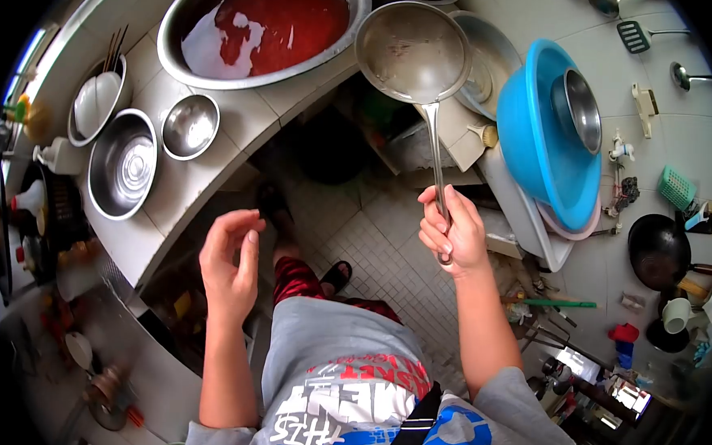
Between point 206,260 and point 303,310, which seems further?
point 303,310

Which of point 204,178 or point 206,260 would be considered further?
point 204,178

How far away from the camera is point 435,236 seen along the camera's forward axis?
1.010 ft

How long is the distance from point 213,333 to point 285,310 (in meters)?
0.299

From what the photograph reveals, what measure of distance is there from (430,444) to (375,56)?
43.4 centimetres

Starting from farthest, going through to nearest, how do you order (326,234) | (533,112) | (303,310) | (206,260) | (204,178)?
1. (326,234)
2. (303,310)
3. (204,178)
4. (533,112)
5. (206,260)

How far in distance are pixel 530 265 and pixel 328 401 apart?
1.451 m

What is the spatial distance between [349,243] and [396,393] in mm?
986

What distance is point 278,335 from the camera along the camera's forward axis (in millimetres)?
471

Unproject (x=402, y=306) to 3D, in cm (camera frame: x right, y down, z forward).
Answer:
(26.4, 48.2, 135.4)

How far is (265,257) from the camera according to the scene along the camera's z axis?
3.841 ft

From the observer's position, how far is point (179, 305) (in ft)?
2.108

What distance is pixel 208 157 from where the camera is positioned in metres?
0.417

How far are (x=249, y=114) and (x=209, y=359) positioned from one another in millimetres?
433

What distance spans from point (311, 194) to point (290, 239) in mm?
233

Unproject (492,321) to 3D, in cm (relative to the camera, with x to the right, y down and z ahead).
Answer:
(19.6, 14.1, 29.8)

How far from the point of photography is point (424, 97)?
0.875ft

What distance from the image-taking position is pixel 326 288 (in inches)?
45.04

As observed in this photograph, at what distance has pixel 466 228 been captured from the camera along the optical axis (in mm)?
276

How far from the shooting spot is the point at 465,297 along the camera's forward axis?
317 millimetres

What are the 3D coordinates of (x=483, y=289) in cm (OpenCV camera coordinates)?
(17.6, 9.1, 30.1)

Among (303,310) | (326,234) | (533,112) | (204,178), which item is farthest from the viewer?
(326,234)
